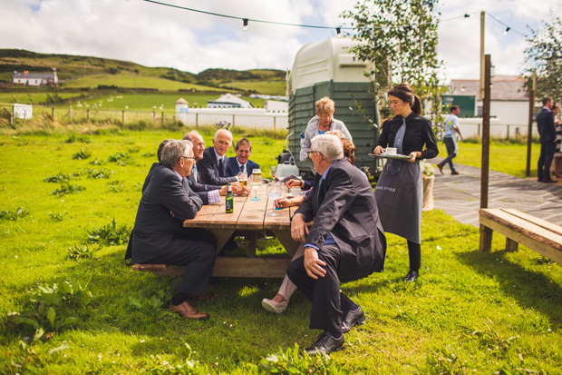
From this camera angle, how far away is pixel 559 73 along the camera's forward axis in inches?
516

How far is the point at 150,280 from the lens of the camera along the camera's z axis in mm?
4047

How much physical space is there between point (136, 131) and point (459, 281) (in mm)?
17306

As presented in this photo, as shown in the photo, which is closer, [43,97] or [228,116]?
[43,97]

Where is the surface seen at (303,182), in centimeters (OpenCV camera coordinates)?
(27, -5, 452)

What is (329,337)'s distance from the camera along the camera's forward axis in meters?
2.78

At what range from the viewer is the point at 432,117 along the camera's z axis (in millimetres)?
8008

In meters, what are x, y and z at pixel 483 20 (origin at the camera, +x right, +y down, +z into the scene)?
(2.86, -2.35, 5.30)

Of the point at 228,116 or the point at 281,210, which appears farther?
the point at 228,116

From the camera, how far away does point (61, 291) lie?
325 centimetres

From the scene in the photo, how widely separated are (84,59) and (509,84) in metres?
64.7

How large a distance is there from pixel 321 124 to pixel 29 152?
1029 centimetres

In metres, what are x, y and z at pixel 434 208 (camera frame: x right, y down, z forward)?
(2.99, 0.41, 7.30)

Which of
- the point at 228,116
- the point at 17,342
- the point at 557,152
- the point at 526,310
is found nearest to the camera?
the point at 17,342

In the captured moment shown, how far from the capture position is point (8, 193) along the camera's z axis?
748 cm

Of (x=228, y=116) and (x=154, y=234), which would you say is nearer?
(x=154, y=234)

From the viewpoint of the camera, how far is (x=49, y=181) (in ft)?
28.3

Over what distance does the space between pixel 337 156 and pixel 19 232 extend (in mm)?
4950

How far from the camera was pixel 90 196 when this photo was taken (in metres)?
7.52

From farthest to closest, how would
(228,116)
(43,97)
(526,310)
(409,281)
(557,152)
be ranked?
(228,116) → (43,97) → (557,152) → (409,281) → (526,310)

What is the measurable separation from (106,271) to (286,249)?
2189 millimetres

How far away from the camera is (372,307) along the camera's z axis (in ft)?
11.4

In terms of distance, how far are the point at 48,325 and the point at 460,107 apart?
43.0 metres
